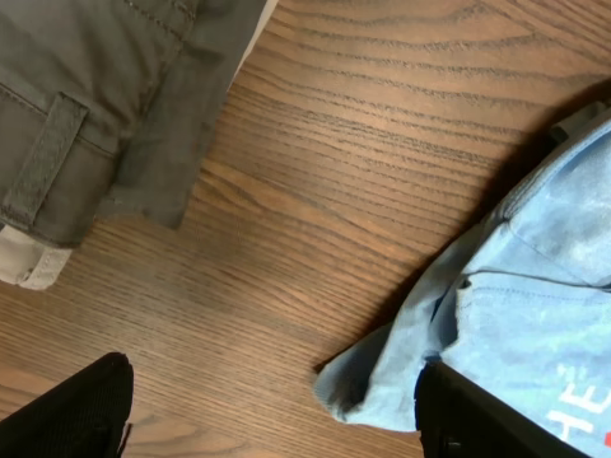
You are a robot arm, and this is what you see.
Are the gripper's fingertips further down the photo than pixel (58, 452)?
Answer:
no
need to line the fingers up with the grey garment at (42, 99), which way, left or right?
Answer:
left
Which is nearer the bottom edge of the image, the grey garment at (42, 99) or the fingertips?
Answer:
the fingertips
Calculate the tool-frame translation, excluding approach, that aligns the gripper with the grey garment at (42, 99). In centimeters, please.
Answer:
7.5 to the left, then 5.2 up
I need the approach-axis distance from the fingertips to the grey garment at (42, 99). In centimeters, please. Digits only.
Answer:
6.6
